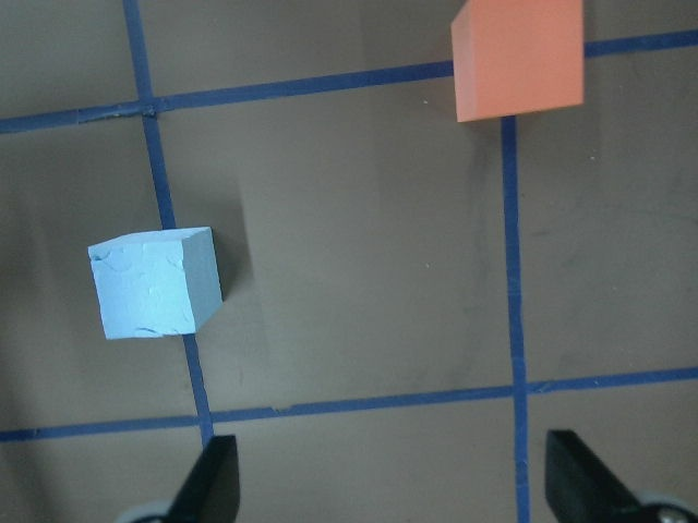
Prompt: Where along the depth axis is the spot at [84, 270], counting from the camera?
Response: 37.4 cm

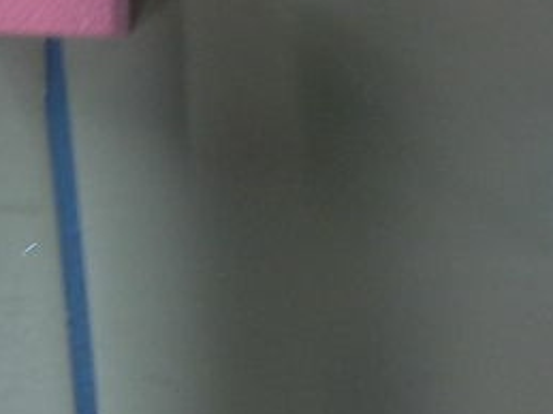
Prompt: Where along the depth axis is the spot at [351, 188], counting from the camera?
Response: 41.1 cm

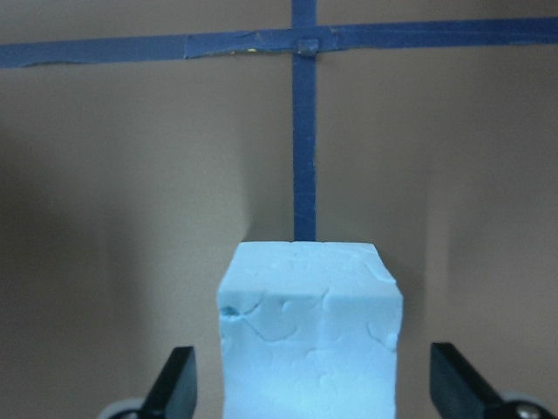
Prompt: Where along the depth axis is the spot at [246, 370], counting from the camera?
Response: 13.4 cm

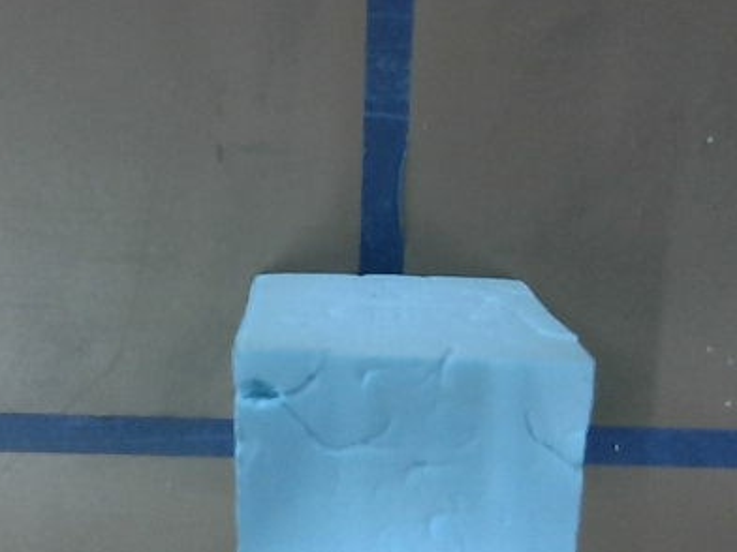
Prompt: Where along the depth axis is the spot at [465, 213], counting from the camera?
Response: 19.7 cm

